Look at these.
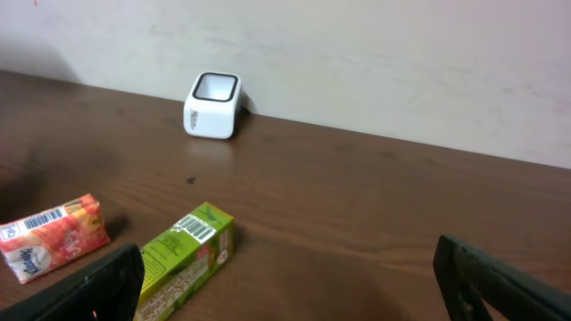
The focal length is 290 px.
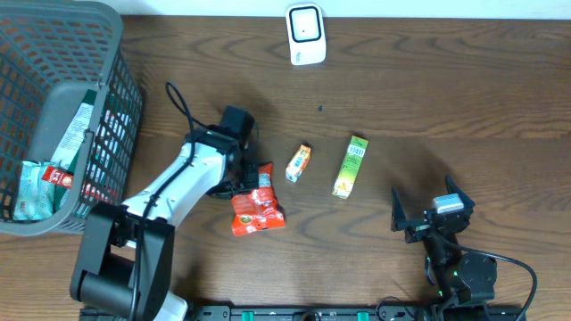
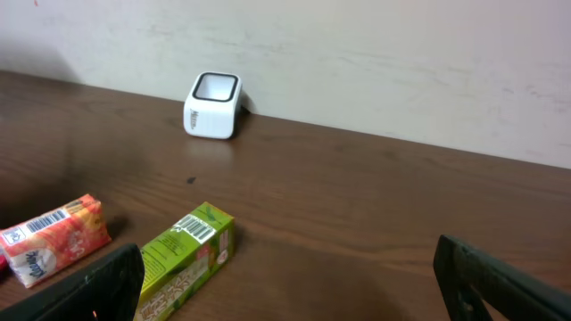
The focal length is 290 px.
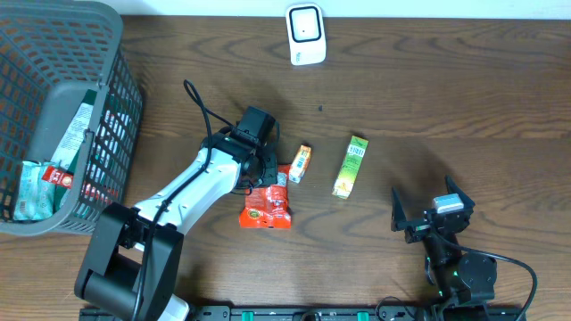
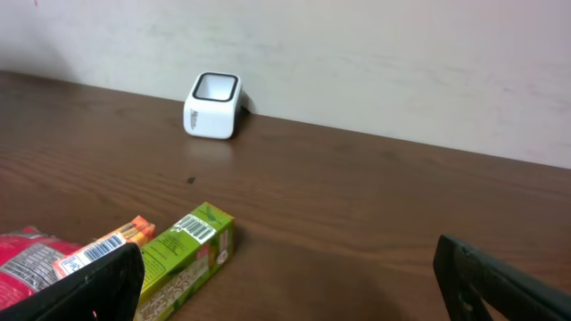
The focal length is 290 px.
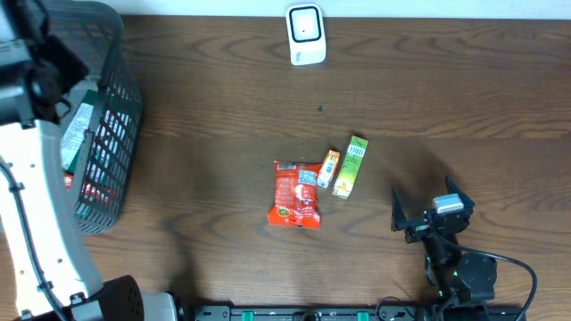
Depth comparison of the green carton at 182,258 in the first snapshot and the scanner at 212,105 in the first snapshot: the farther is the scanner.
